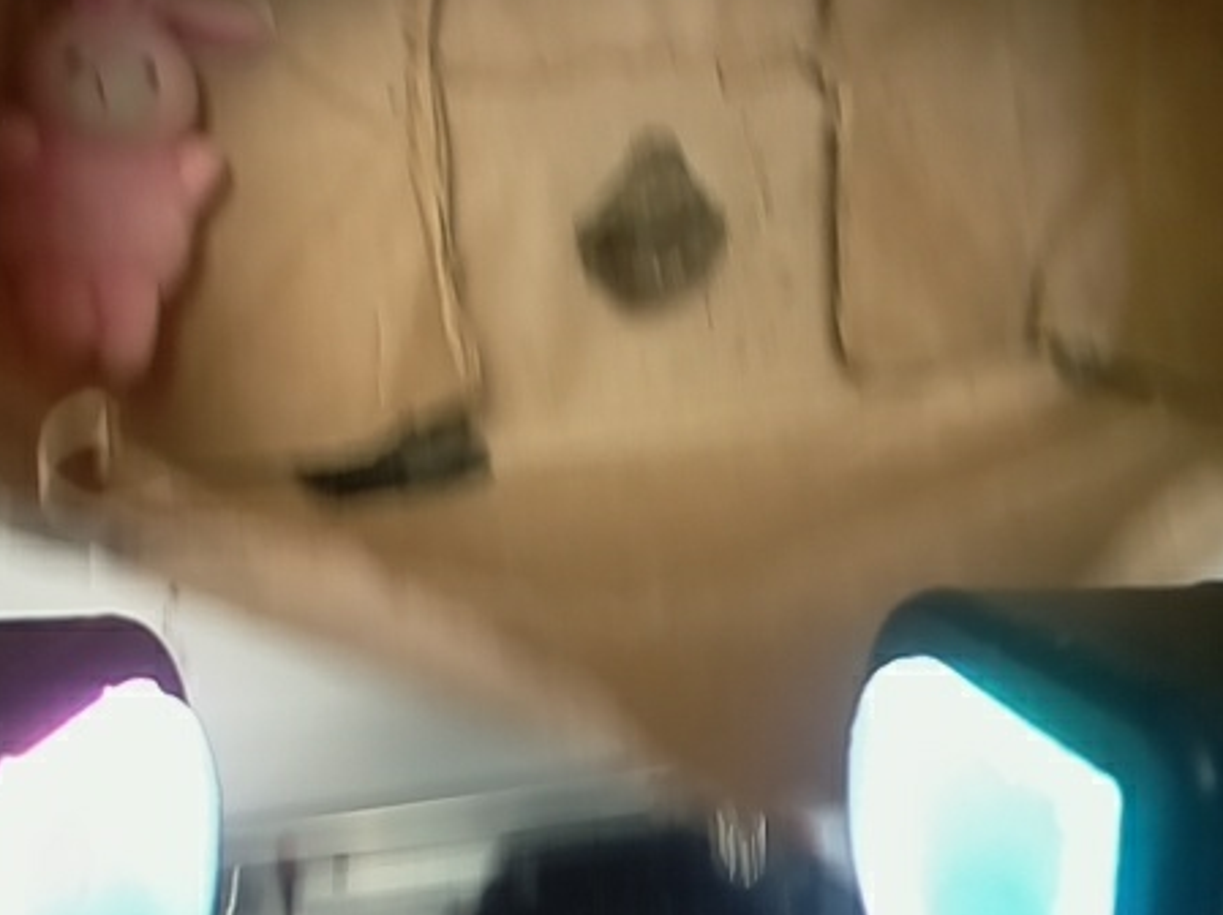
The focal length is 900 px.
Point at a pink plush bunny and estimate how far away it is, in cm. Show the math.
Location: (107, 170)
Opposite edges: (26, 105), (225, 171)
Size in the image = sqrt((225 - 26)^2 + (171 - 105)^2) = 210 px
Actual size: about 4.9 cm
Distance = focal length * actual size / size in the image = 900 * 4.9 / 210 = 21.0 cm
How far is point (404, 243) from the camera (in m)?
0.242
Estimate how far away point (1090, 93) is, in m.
0.226
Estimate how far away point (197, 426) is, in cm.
23.9
